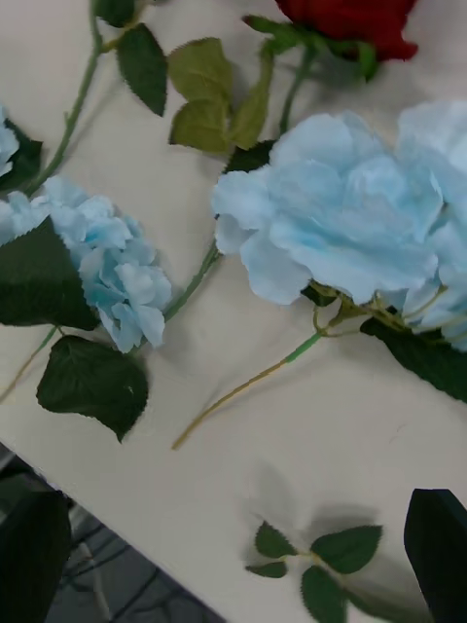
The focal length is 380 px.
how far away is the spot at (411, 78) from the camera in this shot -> 202 millimetres.
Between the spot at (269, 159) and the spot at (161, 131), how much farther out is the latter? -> 57 millimetres.
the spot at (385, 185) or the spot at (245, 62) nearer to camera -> The spot at (385, 185).
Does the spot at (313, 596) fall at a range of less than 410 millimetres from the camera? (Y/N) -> Y.
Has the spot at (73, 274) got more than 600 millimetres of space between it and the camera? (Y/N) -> N.
